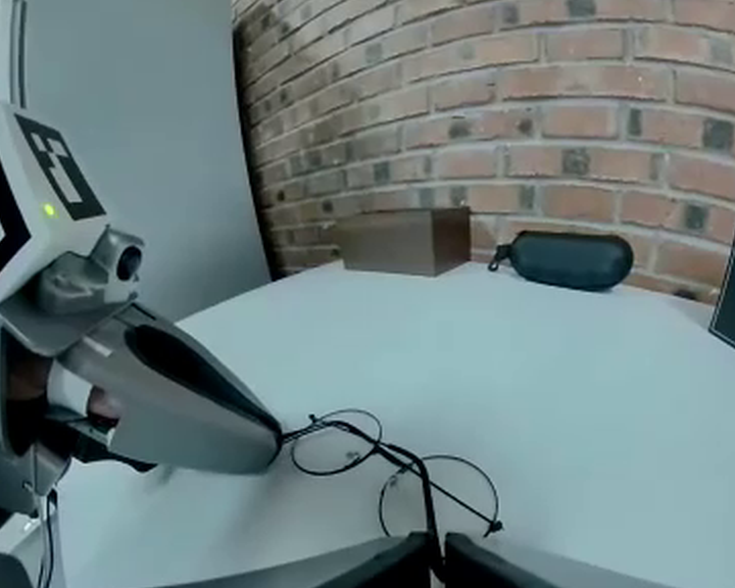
Q1. the depth at the point at (x=284, y=319)?
A1. 408 millimeters

Q2. How far apart, point to point, are the point at (x=180, y=315) and the point at (x=284, y=319)?
A2. 483 millimeters

Q3. Let me check the distance from the point at (x=719, y=333) to the point at (x=250, y=405).
A3. 420 millimeters

Q4. Which one is more in the foreground, the point at (x=719, y=333) or the point at (x=621, y=303)?
A4. the point at (x=719, y=333)

Q5. Next, the distance between the point at (x=554, y=335) and the point at (x=621, y=303).
A5. 148 millimeters

Q6. how much farther is the point at (x=180, y=315) compared to the point at (x=554, y=335)
A6. 490 millimeters

Q7. depth from camera for the point at (x=250, y=405)
A7. 166 millimeters

Q8. please estimate depth for the point at (x=537, y=290)
A8. 367 millimeters

